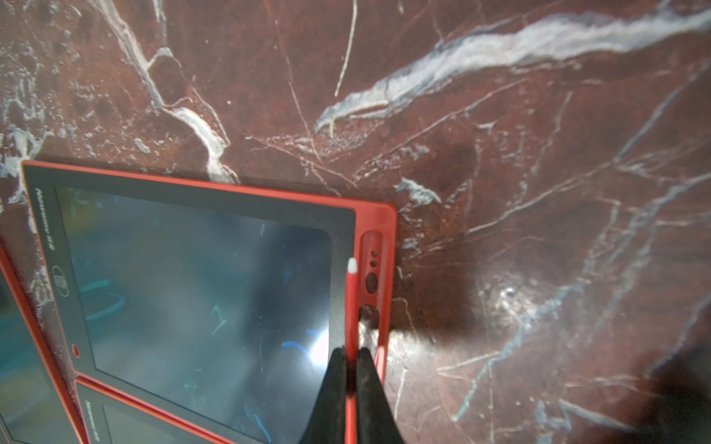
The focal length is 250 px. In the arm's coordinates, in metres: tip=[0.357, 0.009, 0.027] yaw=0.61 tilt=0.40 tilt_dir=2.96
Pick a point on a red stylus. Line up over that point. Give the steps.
Red stylus: pixel (350, 292)
Spot straight below the gripper: (359, 339)
Offset right in the picture ≈ -0.001 m
Offset up in the picture ≈ 0.026 m
Picture right, in the arm's axes = (cos(yaw), sin(yaw)) = (cos(0.61), sin(0.61)) = (0.820, 0.573)
Picture up, in the arm's axes = (-sin(yaw), cos(yaw)) = (-0.573, 0.820)
Move = offset right × picture right + offset up × picture up = -0.001 × (0.820, 0.573) + 0.026 × (-0.573, 0.820) = (-0.016, 0.021) m
Target = tip + move = (0.357, 0.009) + (-0.016, 0.021) = (0.341, 0.030) m
Distance to move = √((-0.016)² + 0.021²) = 0.026 m
Already lined up (within 0.02 m)? 0.026 ≥ 0.02, so no
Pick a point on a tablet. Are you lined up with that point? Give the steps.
Tablet: pixel (192, 269)
Spot straight below the gripper: (359, 339)
Offset right in the picture ≈ -0.088 m
Offset up in the picture ≈ 0.019 m
Picture right, in the arm's axes = (cos(yaw), sin(yaw)) = (cos(0.61), sin(0.61)) = (0.820, 0.573)
Picture up, in the arm's axes = (-sin(yaw), cos(yaw)) = (-0.573, 0.820)
Move = offset right × picture right + offset up × picture up = -0.088 × (0.820, 0.573) + 0.019 × (-0.573, 0.820) = (-0.083, -0.035) m
Target = tip + move = (0.357, 0.009) + (-0.083, -0.035) = (0.274, -0.026) m
Distance to move = √((-0.083)² + (-0.035)²) = 0.090 m
Lined up (within 0.02 m)? 0.090 ≥ 0.02, so no
